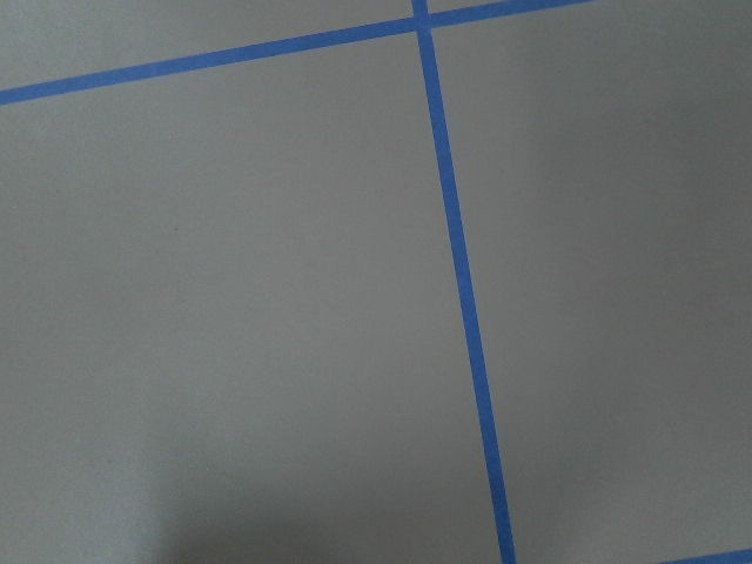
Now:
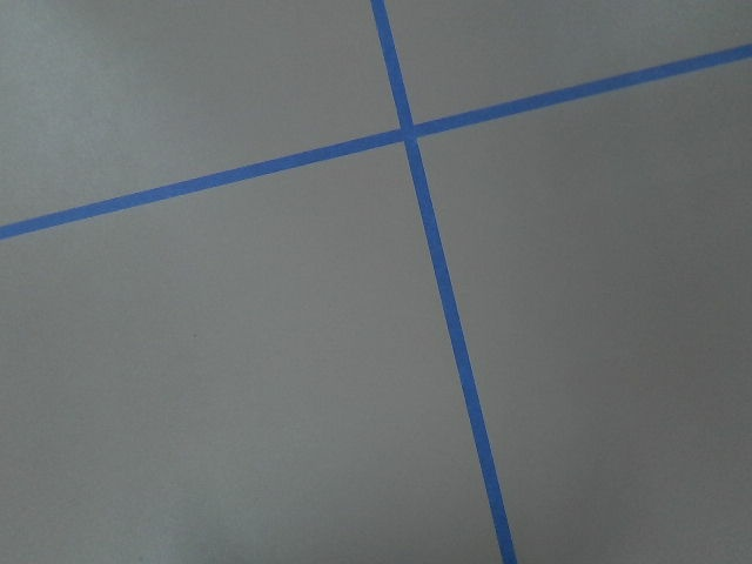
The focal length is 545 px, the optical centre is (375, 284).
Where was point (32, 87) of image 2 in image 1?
out of view
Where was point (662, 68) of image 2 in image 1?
out of view
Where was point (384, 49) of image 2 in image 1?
out of view
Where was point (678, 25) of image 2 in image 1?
out of view
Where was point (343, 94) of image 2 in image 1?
out of view
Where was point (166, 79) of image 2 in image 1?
out of view
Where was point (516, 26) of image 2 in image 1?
out of view
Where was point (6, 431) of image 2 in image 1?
out of view
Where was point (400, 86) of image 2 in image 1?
out of view
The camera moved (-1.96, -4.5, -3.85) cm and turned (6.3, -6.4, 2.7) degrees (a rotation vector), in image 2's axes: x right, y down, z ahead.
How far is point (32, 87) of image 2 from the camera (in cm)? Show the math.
Match in image 1: out of view, so can't triangulate
Estimated depth ~ 46.1 cm
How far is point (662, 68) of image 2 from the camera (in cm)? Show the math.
Match in image 1: out of view, so can't triangulate
Estimated depth ~ 40.5 cm
